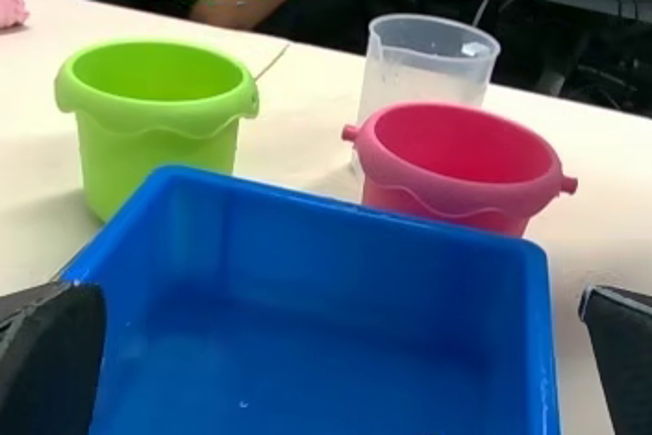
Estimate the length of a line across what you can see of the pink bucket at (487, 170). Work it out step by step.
Real size ≈ 12.3 cm
Endpoints: (354, 143), (575, 189)
Size in pixels = √((575 - 354)² + (189 - 143)²) = 226 px
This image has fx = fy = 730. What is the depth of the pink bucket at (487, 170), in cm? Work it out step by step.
Depth = focal length · real size / size in pixels = 730 · 12.3 / 226 = 39.7 cm
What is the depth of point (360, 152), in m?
0.39
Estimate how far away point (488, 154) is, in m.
0.44
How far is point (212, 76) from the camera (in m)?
0.47
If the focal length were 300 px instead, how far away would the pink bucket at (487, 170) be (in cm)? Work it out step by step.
Depth = focal length · real size / size in pixels = 300 · 12.3 / 226 = 16.3 cm
